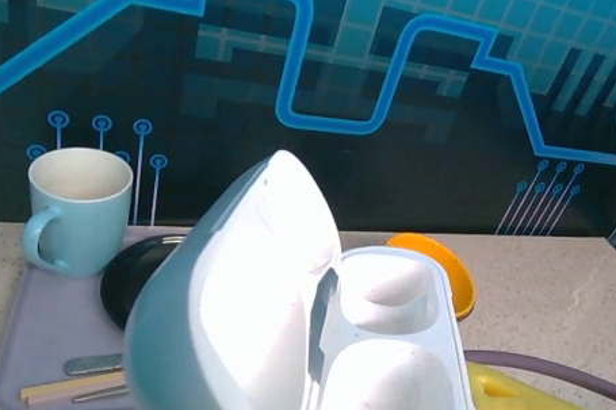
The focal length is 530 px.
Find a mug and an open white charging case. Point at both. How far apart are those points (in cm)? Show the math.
Mug: pixel (72, 213), depth ≈ 44.4 cm
Open white charging case: pixel (391, 407), depth ≈ 6.8 cm
Difference across the image ≈ 25.7 cm
Depth difference = 44.4 - 6.8 = 37.6 cm
Total distance = √(difference across the image² + depth difference²) = √(25.7² + 37.6²) = 45.5 cm
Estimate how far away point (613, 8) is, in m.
0.638
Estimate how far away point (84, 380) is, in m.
0.419
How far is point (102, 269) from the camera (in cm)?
51.0
